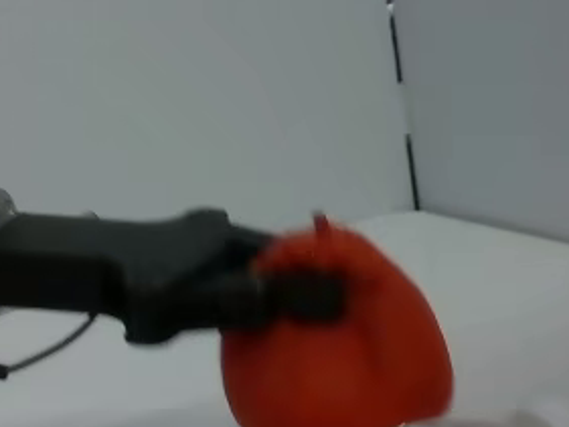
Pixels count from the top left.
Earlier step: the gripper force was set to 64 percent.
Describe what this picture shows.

A black gripper reaches in from the left and touches or holds a rounded red-orange object in a plain white space.

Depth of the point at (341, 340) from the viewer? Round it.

49 centimeters

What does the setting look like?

It is a plain white surface with pale walls behind it.

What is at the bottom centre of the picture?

A blurry, rounded red-orange object

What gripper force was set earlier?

64 percent

